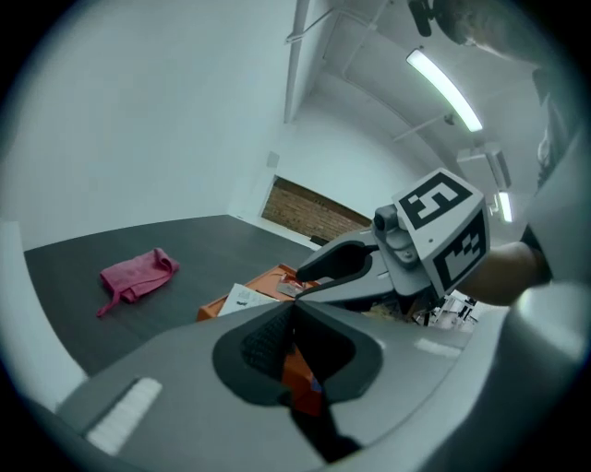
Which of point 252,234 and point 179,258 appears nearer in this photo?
point 179,258

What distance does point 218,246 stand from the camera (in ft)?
1.52

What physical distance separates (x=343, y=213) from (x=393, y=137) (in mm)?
1608

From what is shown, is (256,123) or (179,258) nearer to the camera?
(179,258)

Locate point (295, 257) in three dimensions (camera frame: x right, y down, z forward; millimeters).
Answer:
(24, 120, 734)

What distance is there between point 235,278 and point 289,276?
0.14 m

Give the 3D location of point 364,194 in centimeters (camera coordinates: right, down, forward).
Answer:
(106.1, -58.7, 186.4)

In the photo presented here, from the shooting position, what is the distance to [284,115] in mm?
1313

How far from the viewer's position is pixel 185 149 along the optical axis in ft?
1.26

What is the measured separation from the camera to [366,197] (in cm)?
187.4

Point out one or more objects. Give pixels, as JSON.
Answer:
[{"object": "pink cloth", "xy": [138, 275]}]

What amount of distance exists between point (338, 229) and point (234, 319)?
213.0 cm

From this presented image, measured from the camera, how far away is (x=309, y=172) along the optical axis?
1.76 meters

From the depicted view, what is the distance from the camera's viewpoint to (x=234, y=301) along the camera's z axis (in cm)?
15.1

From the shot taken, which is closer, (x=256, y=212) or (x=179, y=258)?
(x=179, y=258)

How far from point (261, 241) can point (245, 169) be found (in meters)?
0.67

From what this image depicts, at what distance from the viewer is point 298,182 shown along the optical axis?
1.77m

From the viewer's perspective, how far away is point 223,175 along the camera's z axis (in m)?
0.77
